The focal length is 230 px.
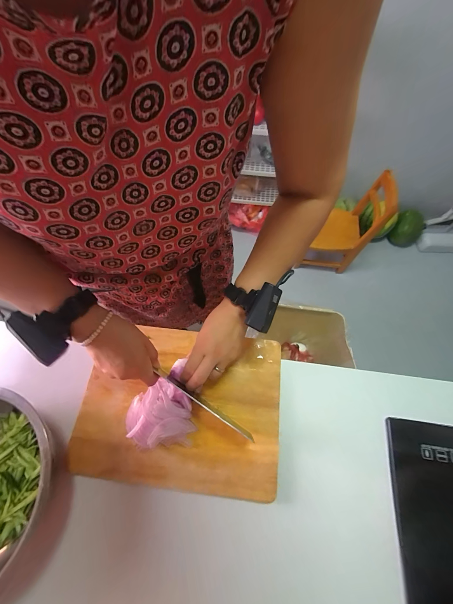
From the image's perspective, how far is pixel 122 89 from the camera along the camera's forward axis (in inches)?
6.71

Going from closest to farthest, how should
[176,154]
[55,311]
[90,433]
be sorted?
[176,154] → [55,311] → [90,433]

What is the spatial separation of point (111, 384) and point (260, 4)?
0.50 metres

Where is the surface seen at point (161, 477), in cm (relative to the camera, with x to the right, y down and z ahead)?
(-10.4, 28.1, 36.6)

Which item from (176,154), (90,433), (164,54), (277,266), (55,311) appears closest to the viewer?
(164,54)

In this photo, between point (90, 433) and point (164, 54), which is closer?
point (164, 54)

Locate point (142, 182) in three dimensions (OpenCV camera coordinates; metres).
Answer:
(-0.083, -0.119, 0.227)

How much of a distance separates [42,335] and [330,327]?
74.2cm

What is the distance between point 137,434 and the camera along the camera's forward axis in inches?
14.39

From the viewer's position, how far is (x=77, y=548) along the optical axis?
0.39 metres

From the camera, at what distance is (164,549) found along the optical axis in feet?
1.31

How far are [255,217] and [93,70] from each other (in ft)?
4.77

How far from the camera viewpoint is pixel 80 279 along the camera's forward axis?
361 millimetres

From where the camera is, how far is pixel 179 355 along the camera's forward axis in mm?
436

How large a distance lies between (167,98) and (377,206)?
124.8 centimetres

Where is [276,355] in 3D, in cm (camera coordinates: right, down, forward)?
(9.4, 10.2, 43.1)

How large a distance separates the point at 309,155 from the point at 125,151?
7.98 inches

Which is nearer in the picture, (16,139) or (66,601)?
(16,139)

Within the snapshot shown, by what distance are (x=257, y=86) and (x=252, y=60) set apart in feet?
0.06

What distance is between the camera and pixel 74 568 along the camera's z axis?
375mm

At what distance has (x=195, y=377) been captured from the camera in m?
0.35

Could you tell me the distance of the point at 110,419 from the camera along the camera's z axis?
1.309 ft

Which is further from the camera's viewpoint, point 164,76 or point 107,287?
point 107,287
